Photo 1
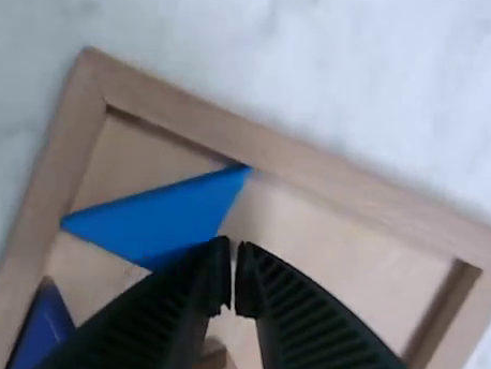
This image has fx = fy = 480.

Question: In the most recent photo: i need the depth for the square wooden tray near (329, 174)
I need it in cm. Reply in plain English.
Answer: From the lens, the square wooden tray near (329, 174) is about 12.1 cm away.

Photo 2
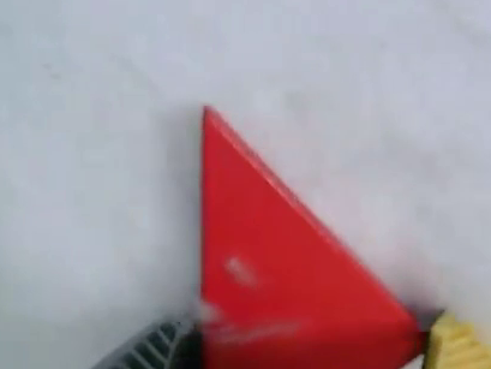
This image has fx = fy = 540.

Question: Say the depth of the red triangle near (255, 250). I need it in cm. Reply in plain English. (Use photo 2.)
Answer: Measured from the camera, the red triangle near (255, 250) is 10.5 cm away.

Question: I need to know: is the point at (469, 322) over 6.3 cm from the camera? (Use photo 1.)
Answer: Yes

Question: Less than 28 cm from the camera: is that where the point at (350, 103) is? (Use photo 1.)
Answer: Yes

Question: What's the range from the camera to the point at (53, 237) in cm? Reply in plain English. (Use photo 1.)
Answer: The distance between the camera and the point at (53, 237) comes out to 12.3 cm.

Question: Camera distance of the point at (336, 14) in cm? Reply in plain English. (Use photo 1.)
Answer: The point at (336, 14) has a depth from the camera of 11.4 cm.

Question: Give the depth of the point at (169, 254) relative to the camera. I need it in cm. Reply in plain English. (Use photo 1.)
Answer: The camera sees the point at (169, 254) at a depth of 12.6 cm.

